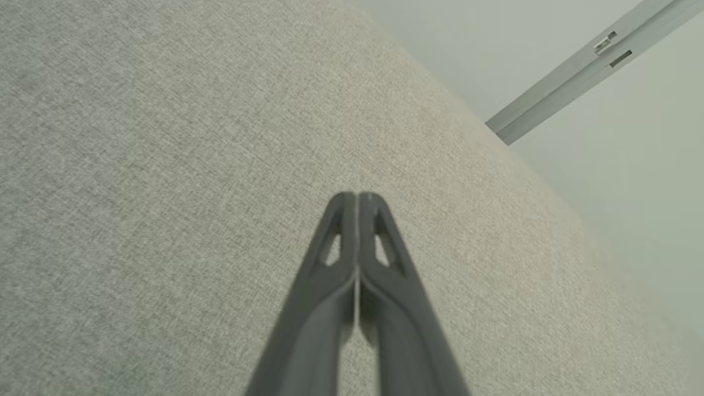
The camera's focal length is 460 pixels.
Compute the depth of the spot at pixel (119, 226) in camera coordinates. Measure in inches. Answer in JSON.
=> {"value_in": 6.5}
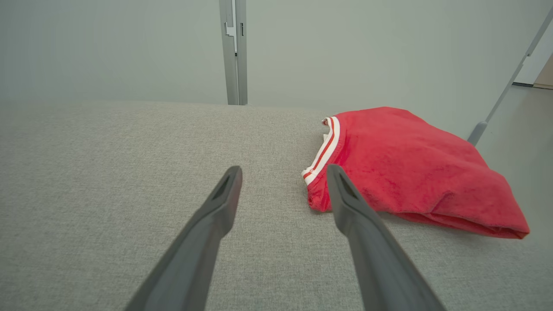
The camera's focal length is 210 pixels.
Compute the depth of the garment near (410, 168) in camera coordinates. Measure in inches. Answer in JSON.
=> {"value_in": 8.9}
